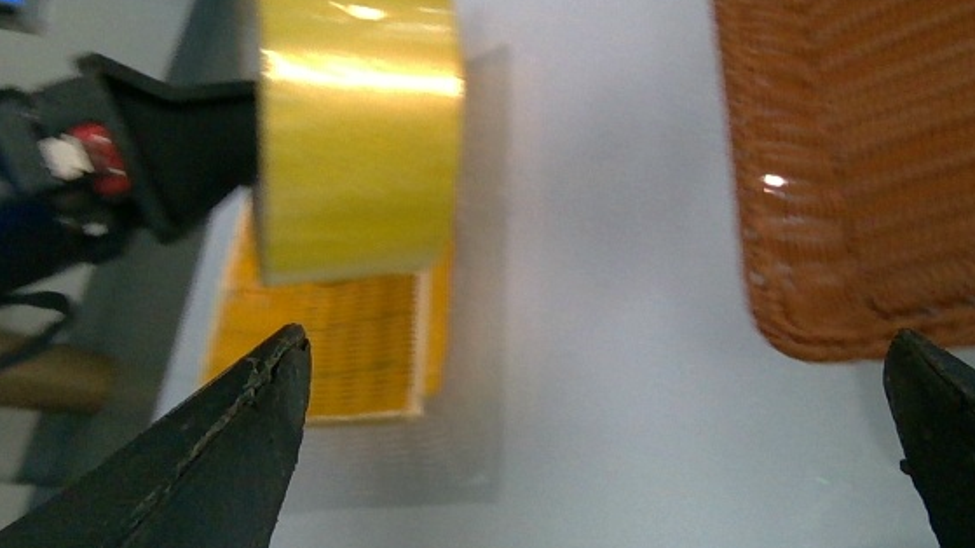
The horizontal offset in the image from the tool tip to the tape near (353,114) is 5.6 cm to the left.
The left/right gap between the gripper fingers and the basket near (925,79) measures 19.9 cm to the right.
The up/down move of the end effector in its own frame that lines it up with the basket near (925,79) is 6.5 cm down.
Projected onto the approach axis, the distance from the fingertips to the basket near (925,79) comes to 27.8 cm.
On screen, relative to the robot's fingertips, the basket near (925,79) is higher.
